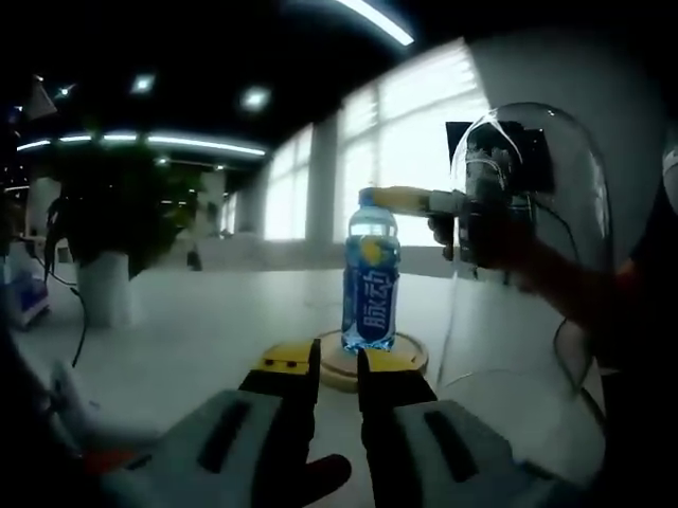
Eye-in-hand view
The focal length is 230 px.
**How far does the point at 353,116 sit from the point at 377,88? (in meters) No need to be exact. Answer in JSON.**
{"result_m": 0.5}

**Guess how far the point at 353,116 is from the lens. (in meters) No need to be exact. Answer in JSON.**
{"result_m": 2.4}

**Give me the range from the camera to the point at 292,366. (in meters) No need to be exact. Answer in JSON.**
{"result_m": 0.1}

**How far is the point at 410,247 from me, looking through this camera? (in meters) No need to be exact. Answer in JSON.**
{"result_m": 1.7}

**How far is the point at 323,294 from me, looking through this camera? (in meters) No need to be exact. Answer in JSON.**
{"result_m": 0.7}

